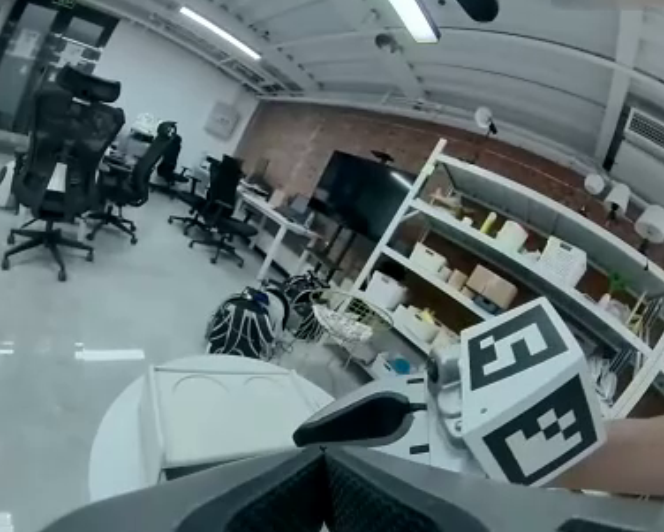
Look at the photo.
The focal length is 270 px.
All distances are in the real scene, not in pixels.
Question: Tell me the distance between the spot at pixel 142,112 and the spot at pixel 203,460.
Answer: 525 cm

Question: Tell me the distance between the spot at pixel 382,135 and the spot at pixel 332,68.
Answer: 132 cm

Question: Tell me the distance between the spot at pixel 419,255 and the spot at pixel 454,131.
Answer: 158 cm

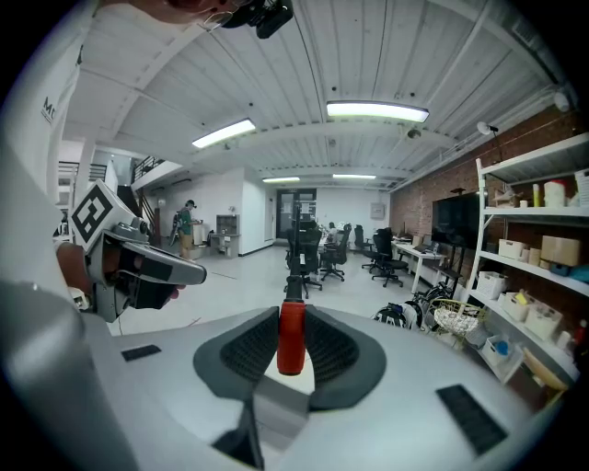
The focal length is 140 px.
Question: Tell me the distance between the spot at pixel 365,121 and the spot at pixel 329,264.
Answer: 269 cm

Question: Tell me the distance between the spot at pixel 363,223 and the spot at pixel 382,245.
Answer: 236 cm

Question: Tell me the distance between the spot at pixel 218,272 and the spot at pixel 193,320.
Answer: 143 cm

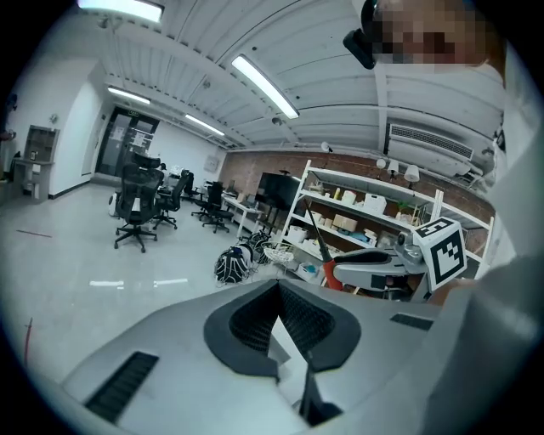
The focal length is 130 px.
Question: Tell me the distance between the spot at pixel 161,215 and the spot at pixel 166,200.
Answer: 39 cm

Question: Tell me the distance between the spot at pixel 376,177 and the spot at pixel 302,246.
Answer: 146 cm

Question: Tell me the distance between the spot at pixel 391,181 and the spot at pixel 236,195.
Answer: 377 cm

